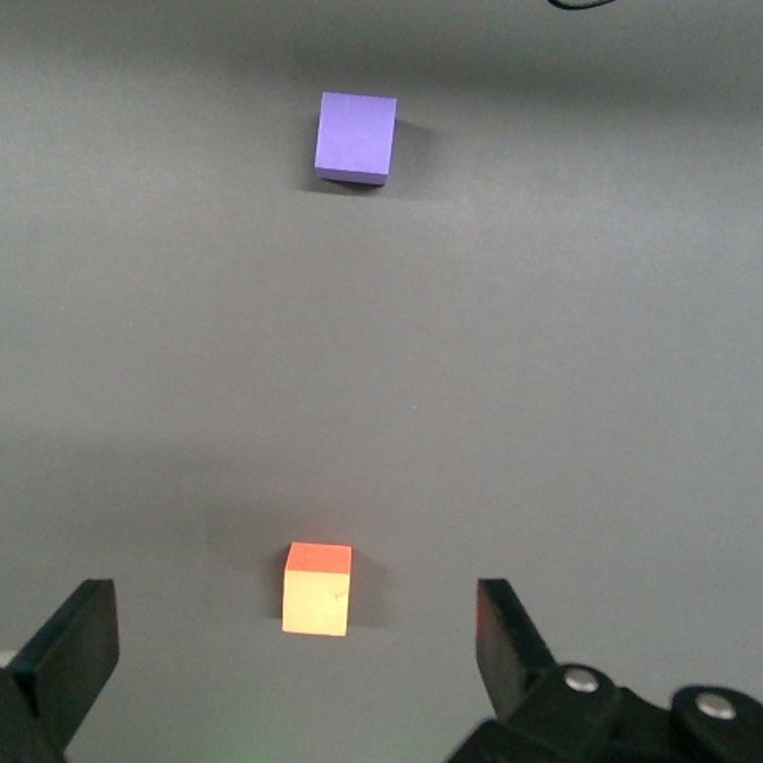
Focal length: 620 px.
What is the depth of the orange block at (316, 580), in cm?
57.9
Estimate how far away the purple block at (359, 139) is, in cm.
50.9
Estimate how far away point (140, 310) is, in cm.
59.3
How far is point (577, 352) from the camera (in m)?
0.577
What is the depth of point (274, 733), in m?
0.660
